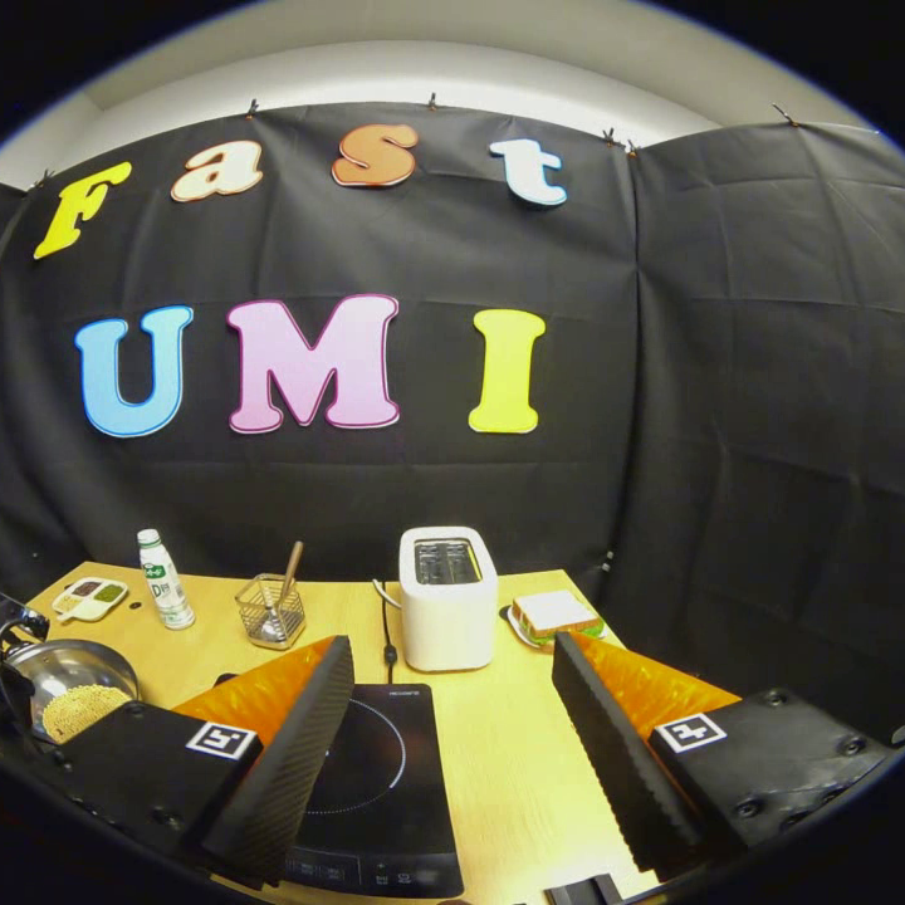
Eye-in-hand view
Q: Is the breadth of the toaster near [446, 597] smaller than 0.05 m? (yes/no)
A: no
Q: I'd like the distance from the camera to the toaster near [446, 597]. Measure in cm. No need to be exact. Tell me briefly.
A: The z-distance from the camera to the toaster near [446, 597] is 47 cm.
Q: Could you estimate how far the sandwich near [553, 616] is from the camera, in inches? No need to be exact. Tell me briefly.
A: The distance from the camera to the sandwich near [553, 616] is 22 in.
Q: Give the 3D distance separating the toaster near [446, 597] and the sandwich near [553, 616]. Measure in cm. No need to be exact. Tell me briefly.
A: distance from the toaster near [446, 597] to the sandwich near [553, 616] is roughly 20 cm
